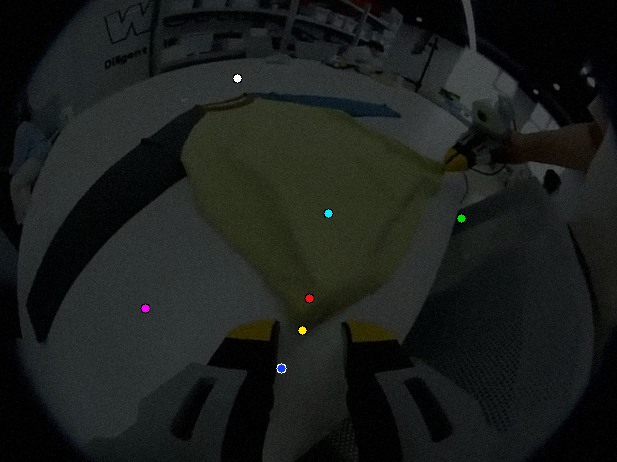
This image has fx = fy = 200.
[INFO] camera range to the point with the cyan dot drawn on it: 0.20 meters
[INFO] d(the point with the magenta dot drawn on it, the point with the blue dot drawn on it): 0.12 meters
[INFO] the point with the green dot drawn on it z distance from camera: 0.28 meters
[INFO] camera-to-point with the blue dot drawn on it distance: 0.12 meters
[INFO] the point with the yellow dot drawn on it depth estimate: 0.14 meters
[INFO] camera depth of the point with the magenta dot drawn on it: 0.11 meters
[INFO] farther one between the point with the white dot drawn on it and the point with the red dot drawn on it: The point with the white dot drawn on it
